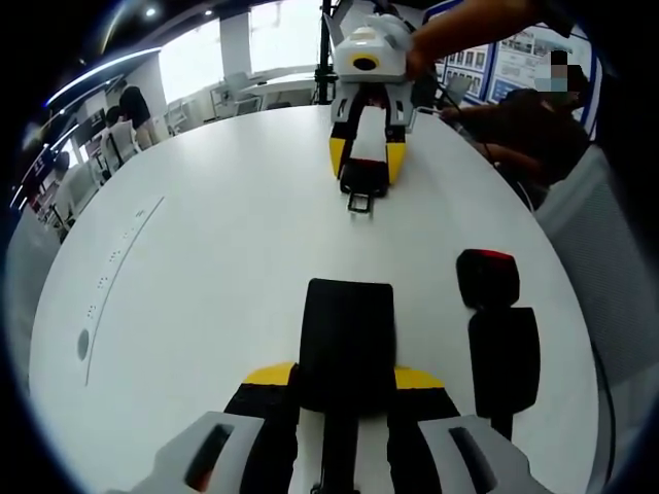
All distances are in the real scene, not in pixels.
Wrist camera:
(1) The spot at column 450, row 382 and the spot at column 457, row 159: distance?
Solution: About 34.8 cm
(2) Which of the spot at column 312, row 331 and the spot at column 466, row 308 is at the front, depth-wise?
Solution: The spot at column 312, row 331
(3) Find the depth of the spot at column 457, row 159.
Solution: About 30.5 cm
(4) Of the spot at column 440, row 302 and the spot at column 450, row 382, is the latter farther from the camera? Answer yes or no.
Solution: No
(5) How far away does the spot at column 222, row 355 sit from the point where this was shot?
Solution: About 12.5 cm
